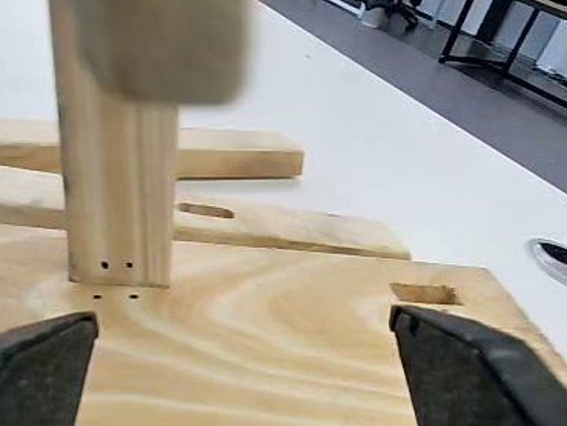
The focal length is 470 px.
Who's closer to the camera, the spot at (240, 329) or the spot at (217, 389)? Reply in plain English.
Answer:
Comparing the spot at (240, 329) with the spot at (217, 389), the nearer to the camera is the spot at (217, 389).
Let me check the distance from the spot at (557, 289) to the spot at (315, 265). Answer in cm. Reply in plain English.
Answer:
In the real scene, the spot at (557, 289) and the spot at (315, 265) are separated by 16.9 cm, point to point.
From the viewpoint of this shot, is the spot at (140, 186) under 6.8 cm away? (Y/N)
Answer:
N
From the viewpoint of this shot, is the spot at (245, 154) under 10 cm away? (Y/N)
Answer:
N
In three-dimensional space, how far apart are the spot at (217, 389) and the spot at (240, 329)? Answer in cm. Reply in plain English.
Answer:
The direct distance between the spot at (217, 389) and the spot at (240, 329) works out to 2.9 cm.
Now find how far the spot at (16, 286) is from the spot at (140, 186). Answer in cm. Reply in plain English.
Answer:
The real-world distance between the spot at (140, 186) and the spot at (16, 286) is approximately 6.5 cm.
In terms of distance from the camera, does the spot at (557, 289) exceed the spot at (16, 286)? (Y/N)
Answer:
Y
